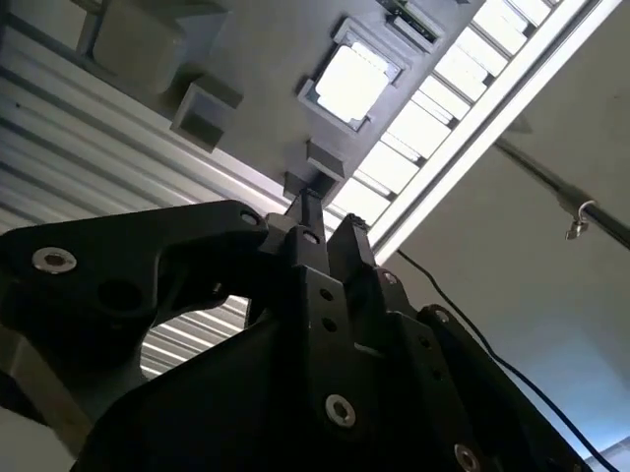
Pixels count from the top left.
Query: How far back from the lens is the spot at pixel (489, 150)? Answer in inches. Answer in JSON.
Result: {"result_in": 46.4}
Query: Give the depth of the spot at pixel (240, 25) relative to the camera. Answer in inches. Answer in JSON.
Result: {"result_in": 10.7}
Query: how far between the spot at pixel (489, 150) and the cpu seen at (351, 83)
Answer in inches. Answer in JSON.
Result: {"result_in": 41.1}
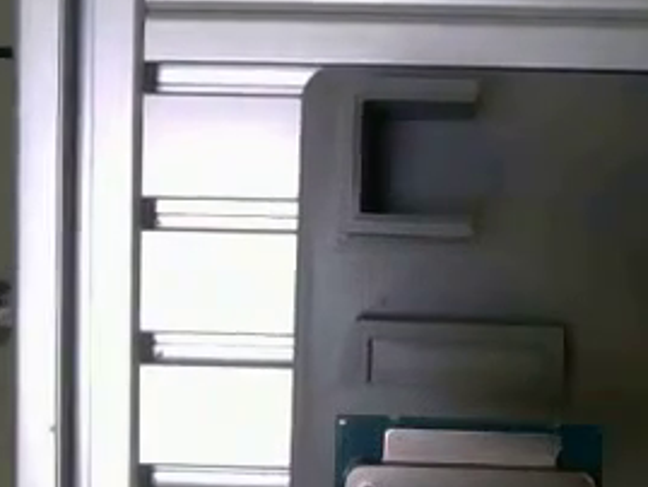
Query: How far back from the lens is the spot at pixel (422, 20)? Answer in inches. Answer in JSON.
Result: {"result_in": 10.9}
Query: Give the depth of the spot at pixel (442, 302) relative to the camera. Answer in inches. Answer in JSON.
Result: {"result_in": 10.6}
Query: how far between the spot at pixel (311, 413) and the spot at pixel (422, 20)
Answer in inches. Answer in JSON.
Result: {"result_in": 4.6}
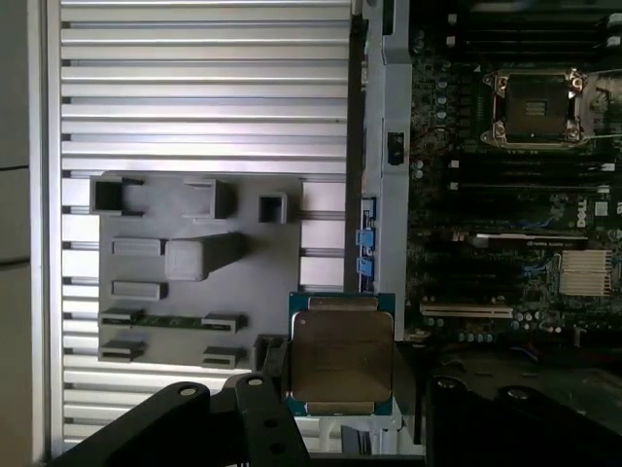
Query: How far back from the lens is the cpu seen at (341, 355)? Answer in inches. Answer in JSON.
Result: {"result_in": 6.3}
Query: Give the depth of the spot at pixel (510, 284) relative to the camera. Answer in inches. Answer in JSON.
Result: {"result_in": 14.9}
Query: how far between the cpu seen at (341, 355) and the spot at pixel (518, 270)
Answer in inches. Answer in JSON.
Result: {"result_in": 11.4}
